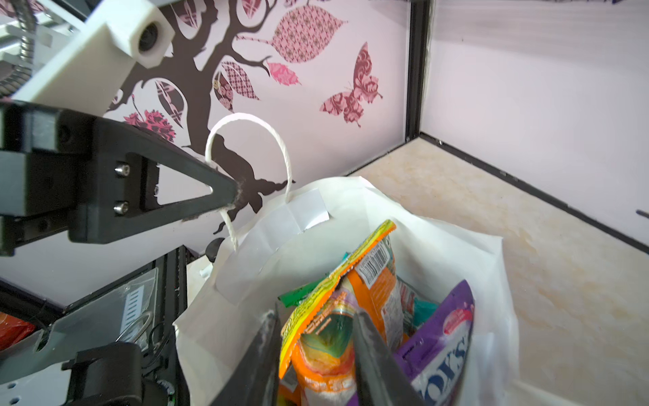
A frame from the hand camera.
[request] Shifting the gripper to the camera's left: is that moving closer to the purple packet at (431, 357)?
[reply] No.
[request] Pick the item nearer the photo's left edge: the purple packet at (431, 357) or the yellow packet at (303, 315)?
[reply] The yellow packet.
